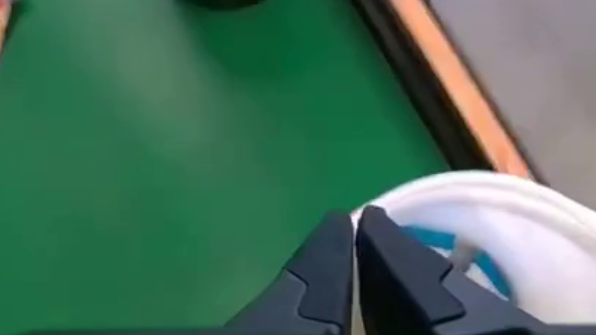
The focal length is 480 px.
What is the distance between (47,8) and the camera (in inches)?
13.92

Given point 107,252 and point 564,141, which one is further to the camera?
point 564,141

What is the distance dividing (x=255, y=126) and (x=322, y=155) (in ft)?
0.165

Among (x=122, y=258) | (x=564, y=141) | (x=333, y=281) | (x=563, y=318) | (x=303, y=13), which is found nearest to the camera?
(x=333, y=281)

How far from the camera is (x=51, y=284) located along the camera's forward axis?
31.3 centimetres

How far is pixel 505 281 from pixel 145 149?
242 mm

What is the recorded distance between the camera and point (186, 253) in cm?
31.2

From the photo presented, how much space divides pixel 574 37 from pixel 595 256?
1.234 m

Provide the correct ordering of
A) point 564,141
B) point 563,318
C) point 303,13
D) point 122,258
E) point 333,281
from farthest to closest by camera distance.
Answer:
point 564,141, point 303,13, point 122,258, point 563,318, point 333,281

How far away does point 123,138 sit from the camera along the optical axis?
0.330 m

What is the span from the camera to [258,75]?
333 mm

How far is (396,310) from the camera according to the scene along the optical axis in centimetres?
7.3

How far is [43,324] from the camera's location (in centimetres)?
30.8

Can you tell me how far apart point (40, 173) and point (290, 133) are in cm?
17.3

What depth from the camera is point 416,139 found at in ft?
1.040

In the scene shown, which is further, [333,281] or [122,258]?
[122,258]

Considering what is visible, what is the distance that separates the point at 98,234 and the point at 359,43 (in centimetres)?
21.9

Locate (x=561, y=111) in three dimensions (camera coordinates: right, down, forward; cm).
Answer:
(66.6, -14.1, 117.4)

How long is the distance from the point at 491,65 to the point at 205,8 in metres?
1.043

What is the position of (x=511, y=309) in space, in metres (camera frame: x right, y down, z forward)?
(0.028, 0.019, 0.062)

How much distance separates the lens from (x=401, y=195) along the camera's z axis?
197 millimetres

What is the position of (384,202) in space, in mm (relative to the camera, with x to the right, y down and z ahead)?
(36, 14, 196)

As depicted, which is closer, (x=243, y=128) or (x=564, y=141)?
(x=243, y=128)
